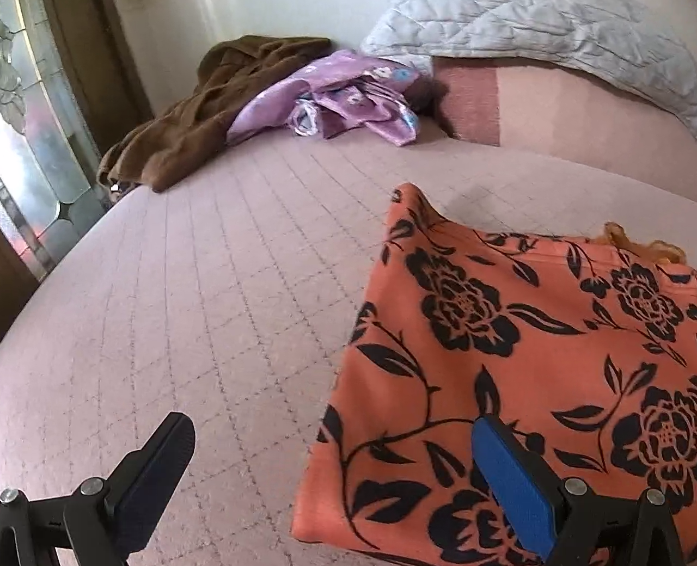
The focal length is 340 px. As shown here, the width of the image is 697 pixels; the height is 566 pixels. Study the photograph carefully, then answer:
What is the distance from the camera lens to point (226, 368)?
7.92 inches

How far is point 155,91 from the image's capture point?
31.51 inches

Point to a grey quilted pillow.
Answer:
[537, 17]

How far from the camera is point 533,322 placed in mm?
174

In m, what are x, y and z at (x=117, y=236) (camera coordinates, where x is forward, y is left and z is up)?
(0.387, 0.323, 0.075)

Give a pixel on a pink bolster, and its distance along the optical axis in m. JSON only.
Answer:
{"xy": [575, 109], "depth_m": 0.381}

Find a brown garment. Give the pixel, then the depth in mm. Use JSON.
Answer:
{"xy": [201, 114], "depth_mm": 479}

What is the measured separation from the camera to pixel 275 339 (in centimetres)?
21.5

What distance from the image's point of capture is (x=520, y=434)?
128 millimetres

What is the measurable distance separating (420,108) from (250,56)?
465 millimetres

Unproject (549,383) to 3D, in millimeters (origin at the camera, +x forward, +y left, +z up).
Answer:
(144, -105, -49)

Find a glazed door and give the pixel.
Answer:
(4,109)

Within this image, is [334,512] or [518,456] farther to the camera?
[334,512]

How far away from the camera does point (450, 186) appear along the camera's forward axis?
347 millimetres

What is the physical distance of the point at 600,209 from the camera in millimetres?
301

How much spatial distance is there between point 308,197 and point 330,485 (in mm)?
302

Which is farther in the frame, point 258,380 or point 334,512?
point 258,380

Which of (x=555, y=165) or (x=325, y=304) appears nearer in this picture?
(x=325, y=304)

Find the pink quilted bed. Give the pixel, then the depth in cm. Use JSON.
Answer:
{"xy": [222, 300], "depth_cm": 25.0}

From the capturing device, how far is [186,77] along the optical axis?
0.817 metres

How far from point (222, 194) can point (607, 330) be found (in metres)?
0.424

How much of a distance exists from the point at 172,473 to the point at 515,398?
15.1 centimetres
